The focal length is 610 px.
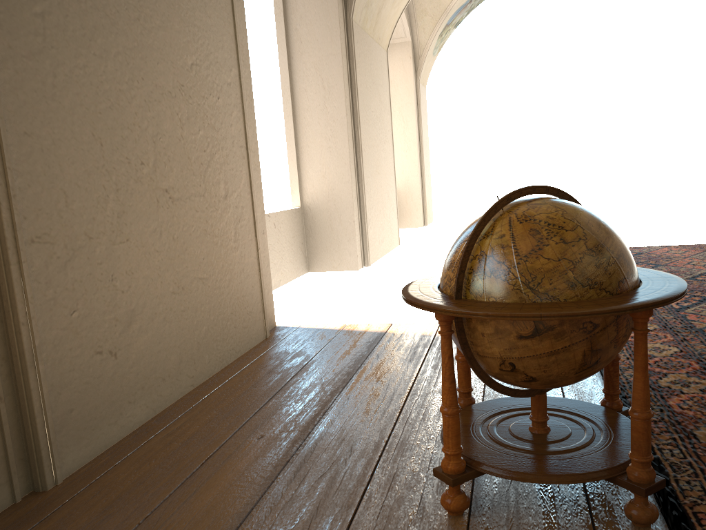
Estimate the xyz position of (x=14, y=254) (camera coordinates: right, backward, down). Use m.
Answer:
(-1.74, -3.15, -0.11)

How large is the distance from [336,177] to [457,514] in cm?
801

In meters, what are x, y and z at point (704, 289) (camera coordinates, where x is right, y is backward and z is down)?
(3.93, -6.84, 0.14)

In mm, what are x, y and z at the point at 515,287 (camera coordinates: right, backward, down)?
(671, -2527, 42)

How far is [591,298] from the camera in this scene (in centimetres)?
249

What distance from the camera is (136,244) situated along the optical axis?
4.18 meters

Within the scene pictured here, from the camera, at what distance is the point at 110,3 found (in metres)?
3.99

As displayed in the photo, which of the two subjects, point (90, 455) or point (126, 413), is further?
point (126, 413)

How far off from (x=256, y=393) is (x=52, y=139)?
2.24m

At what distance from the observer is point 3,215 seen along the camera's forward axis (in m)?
3.08

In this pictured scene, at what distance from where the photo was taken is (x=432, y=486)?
3048mm

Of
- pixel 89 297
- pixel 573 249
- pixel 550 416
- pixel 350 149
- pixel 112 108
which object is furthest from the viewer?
pixel 350 149

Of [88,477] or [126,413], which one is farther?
[126,413]

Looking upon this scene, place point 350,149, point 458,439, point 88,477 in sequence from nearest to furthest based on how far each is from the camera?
point 458,439 → point 88,477 → point 350,149

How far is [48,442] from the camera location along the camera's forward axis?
3331 millimetres

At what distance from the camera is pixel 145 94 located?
4.33m

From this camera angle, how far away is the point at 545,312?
2.32 meters

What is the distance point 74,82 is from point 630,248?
936 cm

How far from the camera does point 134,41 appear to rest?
13.9 ft

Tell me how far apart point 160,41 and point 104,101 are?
3.02 ft

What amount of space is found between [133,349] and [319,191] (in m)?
6.63

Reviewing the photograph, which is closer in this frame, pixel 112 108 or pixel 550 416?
pixel 550 416

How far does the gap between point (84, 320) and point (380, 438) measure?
6.24 feet
